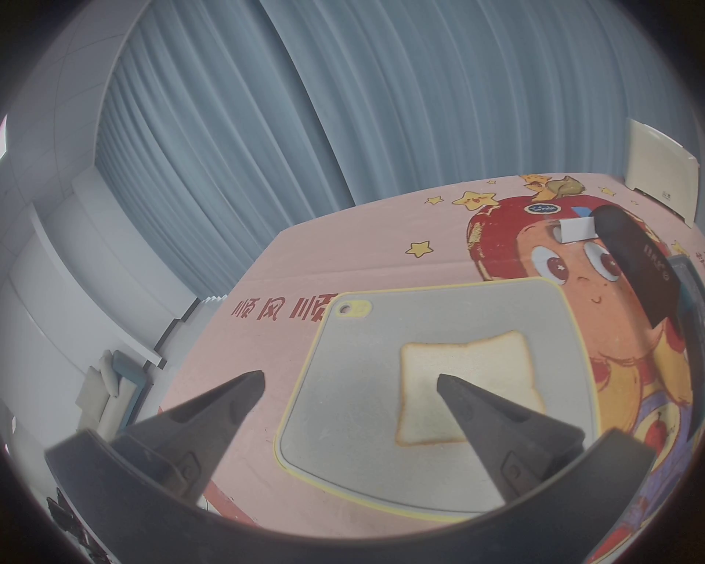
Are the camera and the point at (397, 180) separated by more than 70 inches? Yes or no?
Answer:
no
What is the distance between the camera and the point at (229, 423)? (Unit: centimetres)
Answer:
About 6.2 centimetres from the camera.
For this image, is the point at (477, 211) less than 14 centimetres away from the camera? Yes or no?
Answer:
no
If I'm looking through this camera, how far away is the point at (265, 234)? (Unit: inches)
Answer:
Roughly 52.1 inches.
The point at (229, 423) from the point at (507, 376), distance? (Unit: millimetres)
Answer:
Close to 166 millimetres.
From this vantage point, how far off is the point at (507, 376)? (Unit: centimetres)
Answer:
10.1 centimetres, roughly.
